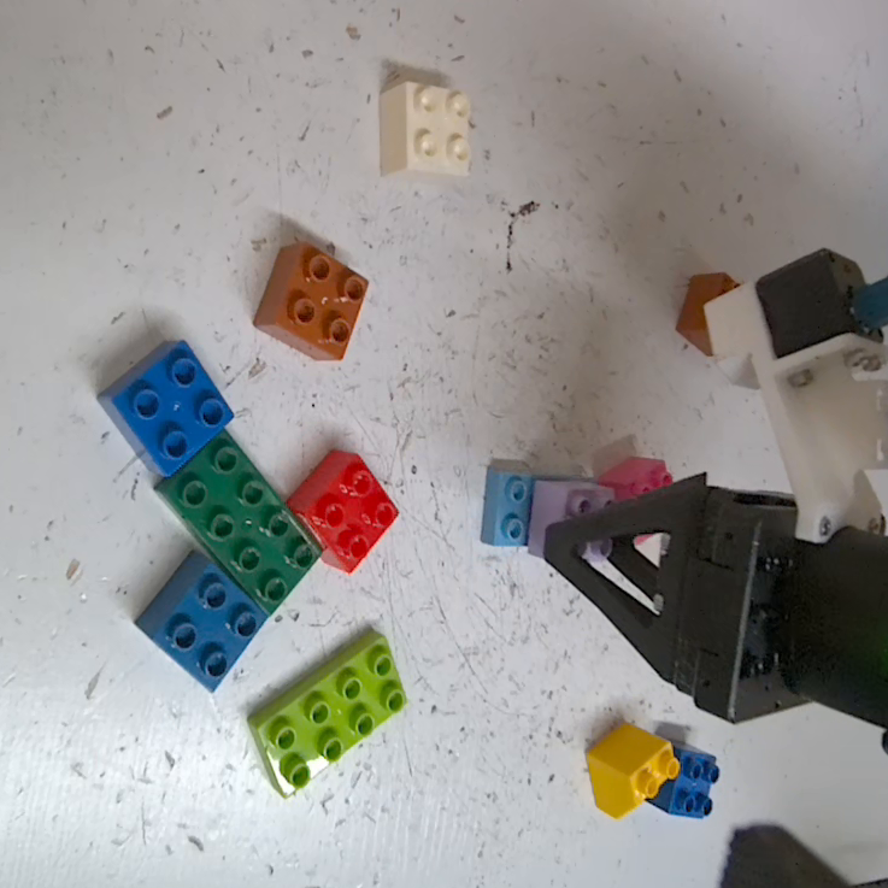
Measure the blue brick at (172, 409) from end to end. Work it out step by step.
True span ≈ 3.3 cm
Opposite edges: (136, 366), (202, 446)
Apparent span = √((202 - 136)² + (446 - 366)²) = 104 px
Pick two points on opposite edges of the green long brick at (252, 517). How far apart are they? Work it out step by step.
True span ≈ 3.2 cm
Opposite edges: (209, 553), (279, 496)
Apparent span = √((279 - 209)² + (553 - 496)²) = 90 px
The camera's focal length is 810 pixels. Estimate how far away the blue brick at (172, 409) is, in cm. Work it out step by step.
Depth = focal length · true span / apparent span = 810 · 3.3 / 104 = 25.7 cm
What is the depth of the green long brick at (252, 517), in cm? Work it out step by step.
Depth = focal length · true span / apparent span = 810 · 3.2 / 90 = 28.8 cm
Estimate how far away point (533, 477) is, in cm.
37.6
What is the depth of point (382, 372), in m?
0.334
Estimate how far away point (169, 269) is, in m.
0.285
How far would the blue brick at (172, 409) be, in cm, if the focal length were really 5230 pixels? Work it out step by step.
Depth = focal length · true span / apparent span = 5230 · 3.3 / 104 = 166.0 cm
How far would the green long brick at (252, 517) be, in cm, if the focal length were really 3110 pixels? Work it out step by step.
Depth = focal length · true span / apparent span = 3110 · 3.2 / 90 = 110.6 cm
